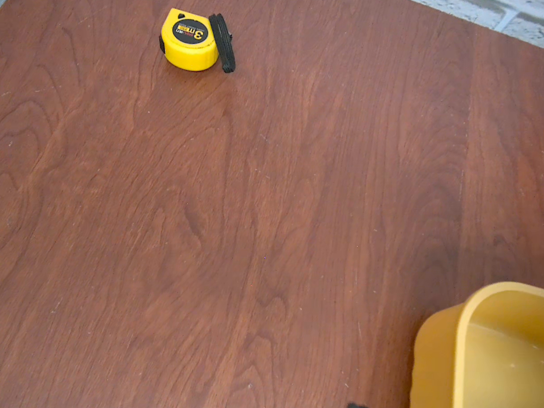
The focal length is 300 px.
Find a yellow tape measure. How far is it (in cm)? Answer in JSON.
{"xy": [195, 38], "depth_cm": 30.0}
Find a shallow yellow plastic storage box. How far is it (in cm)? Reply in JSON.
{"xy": [521, 356], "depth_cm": 25.9}
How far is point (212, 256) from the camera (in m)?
0.261
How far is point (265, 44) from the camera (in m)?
0.341
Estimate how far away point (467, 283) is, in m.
0.277
